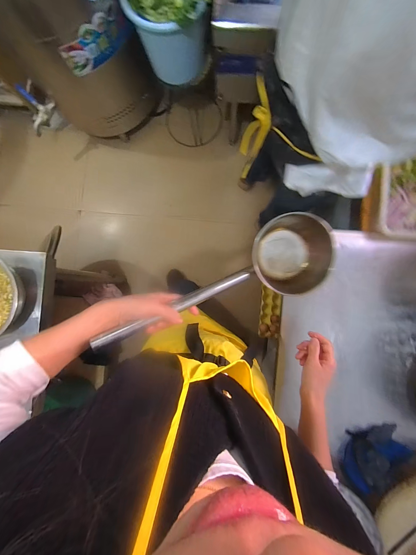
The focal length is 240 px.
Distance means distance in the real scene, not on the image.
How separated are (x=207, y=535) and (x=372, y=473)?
854mm

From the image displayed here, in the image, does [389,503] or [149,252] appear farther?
[149,252]

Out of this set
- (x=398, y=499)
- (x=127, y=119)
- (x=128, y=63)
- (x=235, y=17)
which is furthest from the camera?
(x=127, y=119)

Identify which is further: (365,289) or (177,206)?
(177,206)

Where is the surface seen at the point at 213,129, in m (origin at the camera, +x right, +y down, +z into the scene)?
(0.035, -0.950, 1.545)

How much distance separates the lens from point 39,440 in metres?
0.186

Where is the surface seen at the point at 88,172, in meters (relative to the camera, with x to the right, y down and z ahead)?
(-0.794, -0.702, 1.605)

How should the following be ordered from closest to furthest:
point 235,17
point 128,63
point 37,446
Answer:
point 37,446, point 235,17, point 128,63

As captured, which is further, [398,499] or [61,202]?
[61,202]

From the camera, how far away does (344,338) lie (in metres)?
0.727

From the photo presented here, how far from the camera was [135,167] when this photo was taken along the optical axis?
1660 millimetres

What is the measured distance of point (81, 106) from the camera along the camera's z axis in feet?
4.475

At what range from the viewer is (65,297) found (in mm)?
1272

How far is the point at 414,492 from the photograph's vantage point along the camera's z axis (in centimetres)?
60.8

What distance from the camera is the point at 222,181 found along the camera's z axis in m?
1.594

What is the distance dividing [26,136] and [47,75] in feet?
1.769

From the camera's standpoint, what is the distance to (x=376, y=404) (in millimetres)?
725

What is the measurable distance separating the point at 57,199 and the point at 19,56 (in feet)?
2.344

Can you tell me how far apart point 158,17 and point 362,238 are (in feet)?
3.376

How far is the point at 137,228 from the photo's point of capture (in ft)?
5.751

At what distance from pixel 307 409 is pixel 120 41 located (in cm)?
160.0

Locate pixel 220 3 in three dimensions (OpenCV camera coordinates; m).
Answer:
(0.038, -0.839, 0.739)

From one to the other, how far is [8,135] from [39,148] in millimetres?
256
